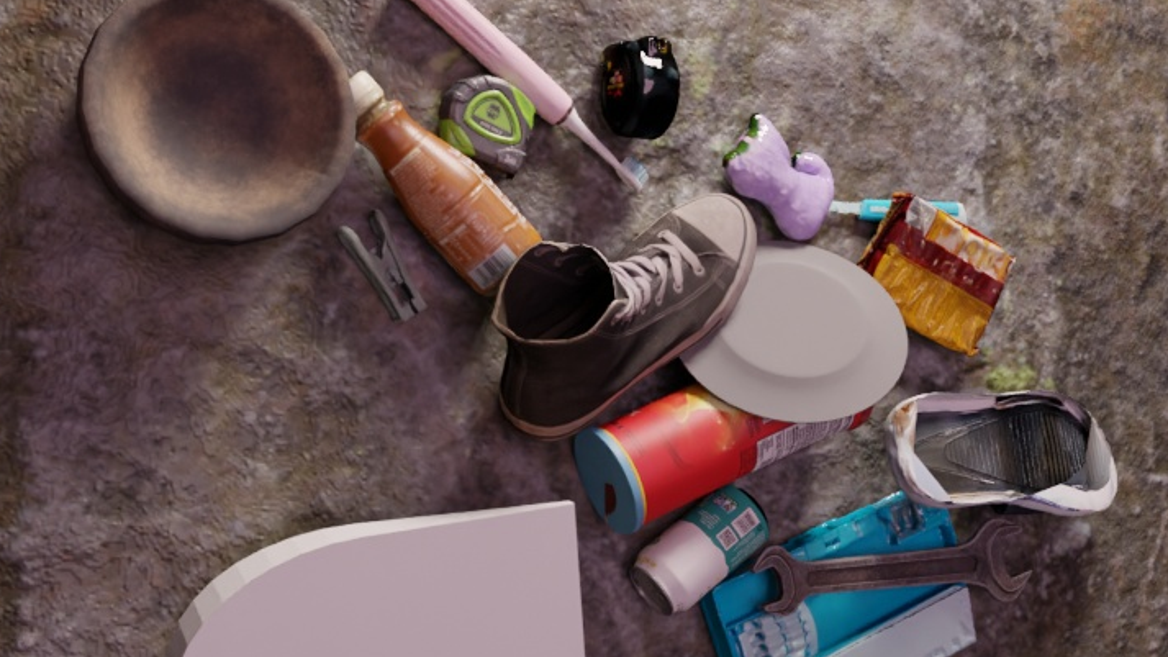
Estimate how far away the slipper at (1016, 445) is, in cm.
123.9
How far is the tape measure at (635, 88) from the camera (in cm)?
108.0
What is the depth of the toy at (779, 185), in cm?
116.0
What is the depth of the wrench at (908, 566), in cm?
117.9
